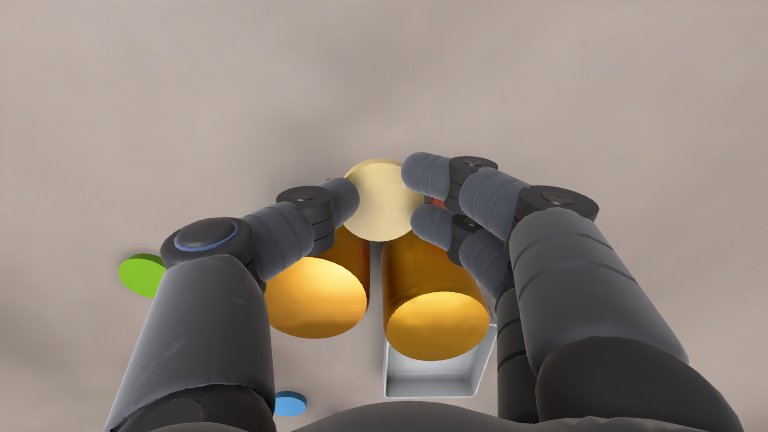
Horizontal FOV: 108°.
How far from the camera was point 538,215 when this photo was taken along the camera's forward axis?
0.083 m

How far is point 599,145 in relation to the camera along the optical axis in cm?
23.3

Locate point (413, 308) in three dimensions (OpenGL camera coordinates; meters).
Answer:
(0.021, -0.065, -0.195)

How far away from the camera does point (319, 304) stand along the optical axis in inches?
7.48

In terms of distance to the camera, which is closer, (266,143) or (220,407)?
(220,407)

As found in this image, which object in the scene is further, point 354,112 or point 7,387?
point 7,387

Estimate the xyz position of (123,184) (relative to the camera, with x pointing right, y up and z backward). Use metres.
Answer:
(-0.219, 0.027, -0.235)

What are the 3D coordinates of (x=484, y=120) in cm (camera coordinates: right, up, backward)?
(7.9, 7.5, -22.0)

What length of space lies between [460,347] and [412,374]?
196 millimetres

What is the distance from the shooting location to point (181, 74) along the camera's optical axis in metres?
0.197

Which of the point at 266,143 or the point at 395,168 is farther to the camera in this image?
the point at 266,143

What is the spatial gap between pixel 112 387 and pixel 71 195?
0.298 meters

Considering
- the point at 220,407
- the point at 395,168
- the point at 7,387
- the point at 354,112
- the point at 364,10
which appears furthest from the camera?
the point at 7,387

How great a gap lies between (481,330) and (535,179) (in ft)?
0.451

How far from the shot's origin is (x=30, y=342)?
326 mm

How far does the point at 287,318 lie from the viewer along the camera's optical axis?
196 mm

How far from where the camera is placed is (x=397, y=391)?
1.187 feet

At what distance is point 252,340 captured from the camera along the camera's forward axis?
0.064 meters

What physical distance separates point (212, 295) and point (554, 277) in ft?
0.261

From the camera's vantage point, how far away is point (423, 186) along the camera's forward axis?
0.133m

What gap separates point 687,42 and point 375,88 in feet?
0.733

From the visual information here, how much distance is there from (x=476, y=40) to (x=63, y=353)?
553 millimetres

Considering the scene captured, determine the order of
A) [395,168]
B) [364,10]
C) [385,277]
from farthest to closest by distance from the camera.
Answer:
[385,277] > [364,10] > [395,168]
